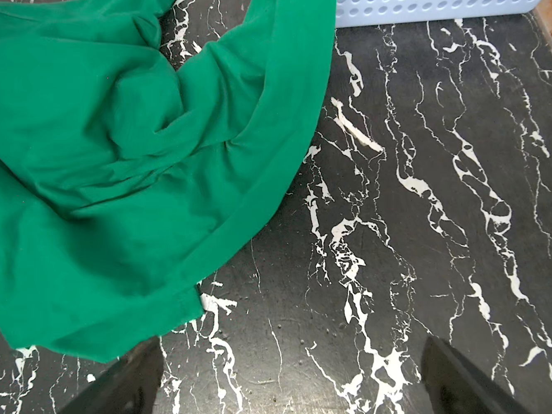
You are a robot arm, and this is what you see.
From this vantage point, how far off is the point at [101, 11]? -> approximately 29.9 cm
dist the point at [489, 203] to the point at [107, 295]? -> approximately 34.8 cm
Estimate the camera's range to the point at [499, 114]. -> approximately 26.1 cm
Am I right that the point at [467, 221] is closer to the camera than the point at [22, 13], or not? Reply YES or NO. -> YES
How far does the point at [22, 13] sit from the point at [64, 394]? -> approximately 34.5 cm
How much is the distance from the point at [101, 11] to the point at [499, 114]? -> approximately 42.3 cm
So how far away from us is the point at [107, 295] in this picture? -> approximately 24.7 cm
